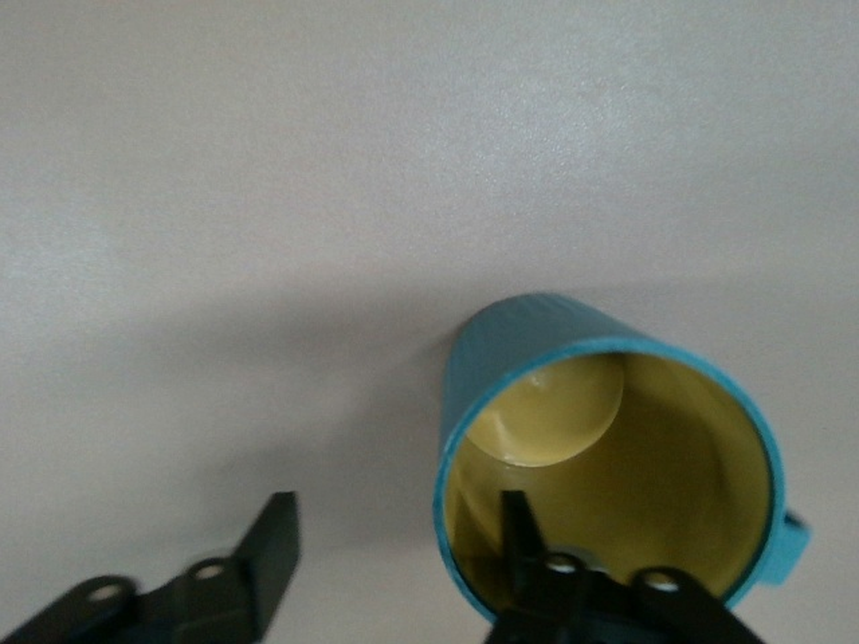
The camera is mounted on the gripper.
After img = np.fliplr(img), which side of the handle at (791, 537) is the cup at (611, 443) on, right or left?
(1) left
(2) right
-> 2
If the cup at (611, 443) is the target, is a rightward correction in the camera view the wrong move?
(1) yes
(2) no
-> 2
